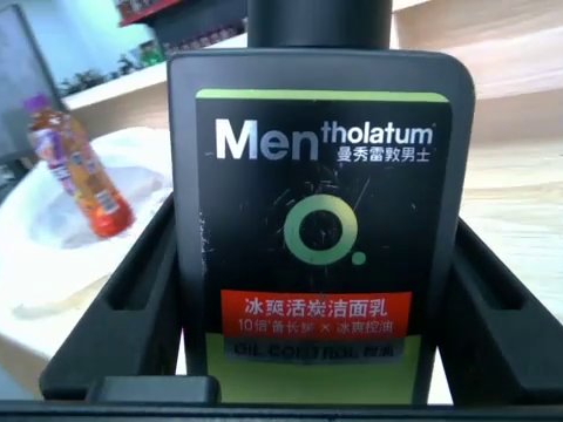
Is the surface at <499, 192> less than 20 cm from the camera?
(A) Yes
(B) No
(B)
